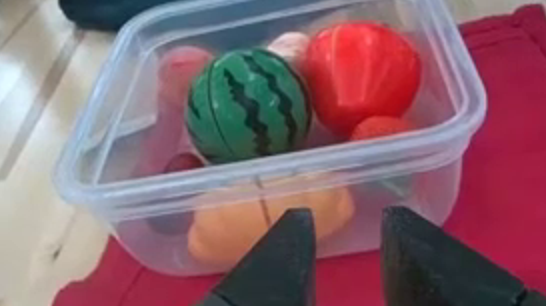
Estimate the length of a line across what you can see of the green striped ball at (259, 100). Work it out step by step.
Actual size: about 5.8 cm
Edges: (186, 114), (306, 92)
Size in pixels = sqrt((306 - 186)^2 + (114 - 92)^2) = 122 px
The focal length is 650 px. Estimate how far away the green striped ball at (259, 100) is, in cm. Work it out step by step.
Depth = focal length * actual size / size in pixels = 650 * 5.8 / 122 = 30.9 cm
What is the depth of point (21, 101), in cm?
48.2
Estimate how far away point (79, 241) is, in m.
0.333
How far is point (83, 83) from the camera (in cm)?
48.1
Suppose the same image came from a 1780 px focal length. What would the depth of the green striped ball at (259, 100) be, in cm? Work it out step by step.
Depth = focal length * actual size / size in pixels = 1780 * 5.8 / 122 = 84.6 cm
